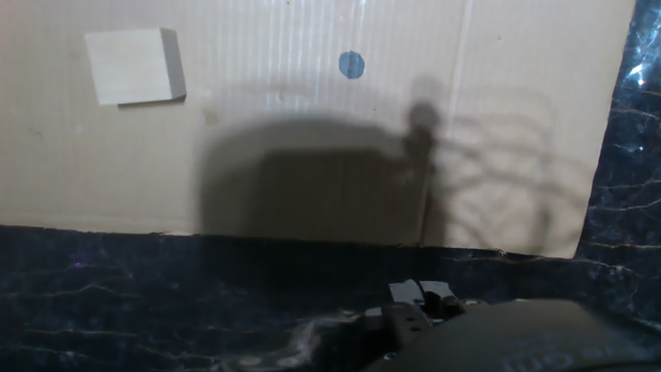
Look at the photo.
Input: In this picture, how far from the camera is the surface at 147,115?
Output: Approx. 379 mm
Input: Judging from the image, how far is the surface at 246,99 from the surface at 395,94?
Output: Approx. 123 mm
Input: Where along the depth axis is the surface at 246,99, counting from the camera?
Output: Approx. 383 mm
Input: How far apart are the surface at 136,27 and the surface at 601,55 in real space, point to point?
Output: Approx. 379 mm
